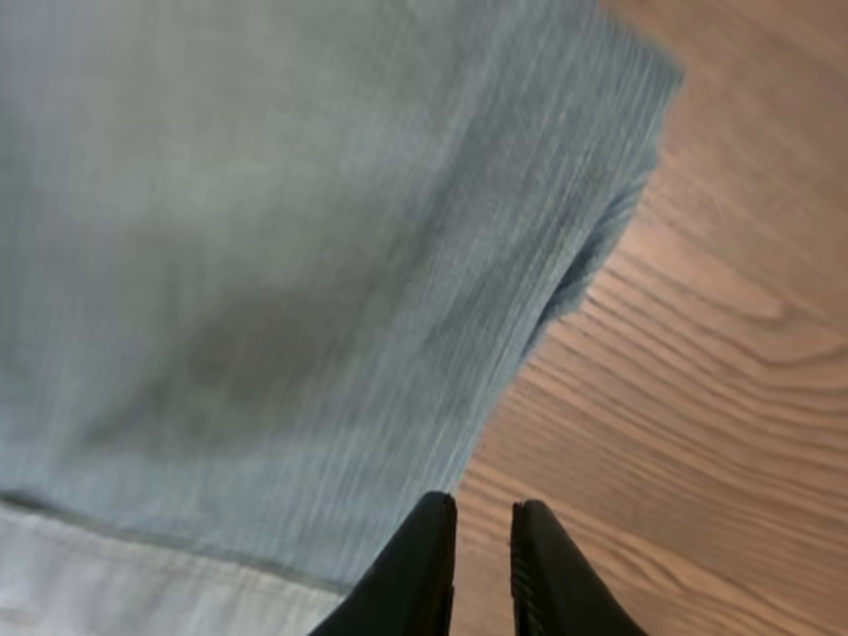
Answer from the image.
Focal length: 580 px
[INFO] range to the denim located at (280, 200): 20.5 centimeters
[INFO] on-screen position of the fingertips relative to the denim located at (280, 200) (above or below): Below
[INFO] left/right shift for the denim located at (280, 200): Left: 7.4 centimeters
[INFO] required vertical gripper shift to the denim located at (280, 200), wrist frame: Up: 2.0 centimeters
